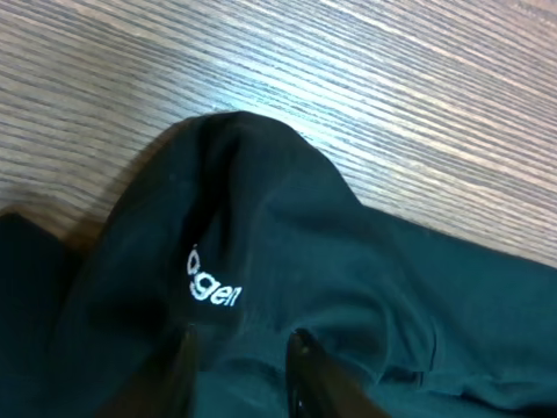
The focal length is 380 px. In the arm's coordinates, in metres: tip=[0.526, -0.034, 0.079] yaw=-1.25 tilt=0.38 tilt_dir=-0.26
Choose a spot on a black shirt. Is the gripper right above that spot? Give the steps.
Black shirt: at (255, 209)
Going straight down, the gripper lands at: (209, 268)
Gap right in the picture ≈ 0.019 m
Gap up in the picture ≈ 0.024 m
Picture right, in the arm's axes = (cos(yaw), sin(yaw)) = (cos(-1.25), sin(-1.25)) = (0.315, -0.949)
Picture up, in the arm's axes = (-sin(yaw), cos(yaw)) = (0.949, 0.315)
Move = gap right × picture right + gap up × picture up = 0.019 × (0.315, -0.949) + 0.024 × (0.949, 0.315) = (0.029, -0.010) m
Target = tip + move = (0.526, -0.034) + (0.029, -0.010) = (0.555, -0.044) m
Length of the move = √(0.029² + (-0.010)²) = 0.031 m
Lined up (within 0.02 m)? 0.031 ≥ 0.02, so no
